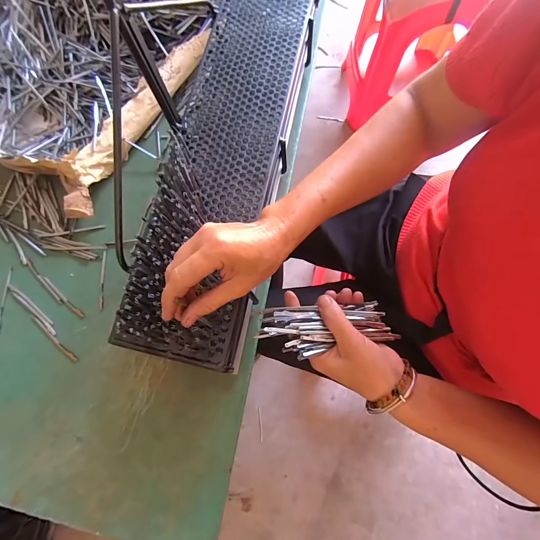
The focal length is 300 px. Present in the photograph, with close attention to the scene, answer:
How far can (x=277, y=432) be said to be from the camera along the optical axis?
3.070ft

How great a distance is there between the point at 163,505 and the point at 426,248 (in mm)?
462

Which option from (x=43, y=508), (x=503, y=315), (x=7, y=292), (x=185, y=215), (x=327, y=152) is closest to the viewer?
(x=503, y=315)

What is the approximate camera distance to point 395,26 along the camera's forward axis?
2.792ft

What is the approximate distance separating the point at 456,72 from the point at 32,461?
64.7 cm

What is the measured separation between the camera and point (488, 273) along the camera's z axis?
0.895ft

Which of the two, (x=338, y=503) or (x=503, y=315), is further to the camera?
(x=338, y=503)

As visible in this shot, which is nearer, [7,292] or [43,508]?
[43,508]

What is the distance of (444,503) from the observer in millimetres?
863

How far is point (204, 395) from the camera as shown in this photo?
40.0 centimetres

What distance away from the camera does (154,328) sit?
0.309 meters

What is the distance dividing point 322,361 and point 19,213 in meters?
0.544

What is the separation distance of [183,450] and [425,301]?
363 millimetres

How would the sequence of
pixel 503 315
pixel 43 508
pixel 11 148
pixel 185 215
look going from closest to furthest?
pixel 503 315 → pixel 185 215 → pixel 43 508 → pixel 11 148

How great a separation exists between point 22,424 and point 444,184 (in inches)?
27.02

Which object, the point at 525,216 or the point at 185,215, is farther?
the point at 185,215

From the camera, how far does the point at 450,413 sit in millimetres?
281

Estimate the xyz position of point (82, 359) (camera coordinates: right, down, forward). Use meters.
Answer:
(-0.268, 0.128, 0.424)

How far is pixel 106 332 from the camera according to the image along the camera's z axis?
0.434m

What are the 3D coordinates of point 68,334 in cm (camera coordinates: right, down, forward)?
(-29.6, 9.5, 43.5)

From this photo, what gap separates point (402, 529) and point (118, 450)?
918 mm

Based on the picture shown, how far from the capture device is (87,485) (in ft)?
1.261

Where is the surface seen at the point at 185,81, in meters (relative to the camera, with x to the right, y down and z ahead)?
(-0.153, -0.344, 0.540)
